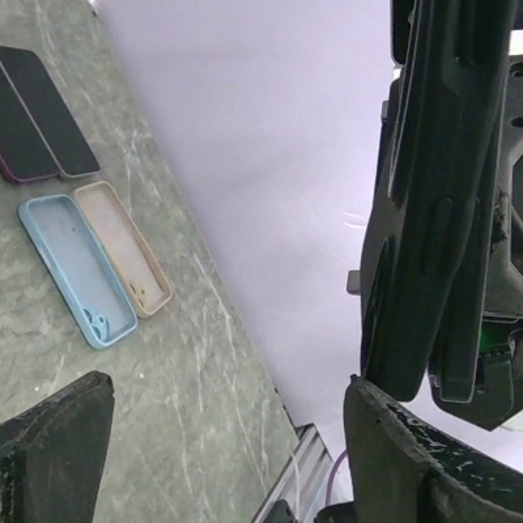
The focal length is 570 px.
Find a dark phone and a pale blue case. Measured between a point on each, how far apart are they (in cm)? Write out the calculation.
Dark phone: at (26, 72), depth ≈ 58.3 cm
Pale blue case: at (69, 249), depth ≈ 54.5 cm
Difference across the image ≈ 19.7 cm
Depth difference = 58.3 - 54.5 = 3.8 cm
Straight-line distance = √(difference across the image² + depth difference²) = √(19.7² + 3.8²) = 20.1 cm
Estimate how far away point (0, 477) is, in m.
0.084
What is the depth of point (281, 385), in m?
0.876
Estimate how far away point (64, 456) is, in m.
0.110
